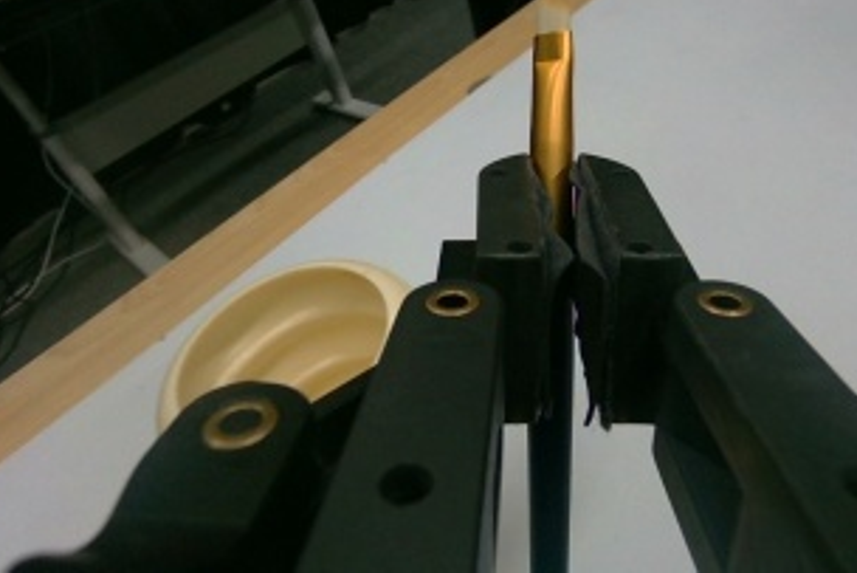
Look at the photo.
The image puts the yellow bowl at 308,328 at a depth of 268 millimeters.
